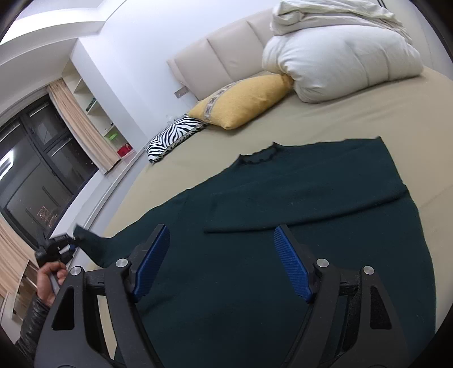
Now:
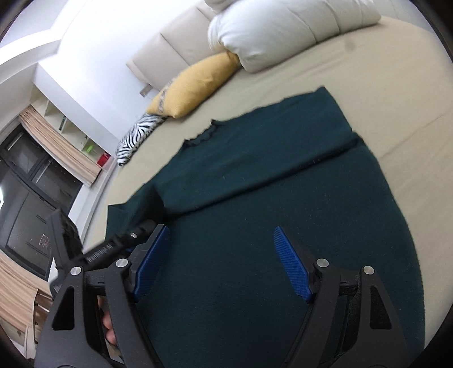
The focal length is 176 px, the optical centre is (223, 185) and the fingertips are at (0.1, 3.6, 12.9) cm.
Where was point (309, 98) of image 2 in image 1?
[368, 146]
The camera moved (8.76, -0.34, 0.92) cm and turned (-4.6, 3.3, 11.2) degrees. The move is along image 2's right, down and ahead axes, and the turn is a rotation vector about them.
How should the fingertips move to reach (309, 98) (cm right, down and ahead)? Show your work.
In image 1: (368, 146)
Lens distortion: too large to triangulate
Depth by eye ≈ 21.4 cm
Right of the camera ≈ 12.8 cm
Down from the camera ≈ -12.8 cm
Offset = (right, down, depth) − fingertips = (12.8, -12.8, 21.4) − (0.1, 3.6, 12.9) = (12.7, -16.4, 8.5) cm
Would closing now pinch that exact spot? no
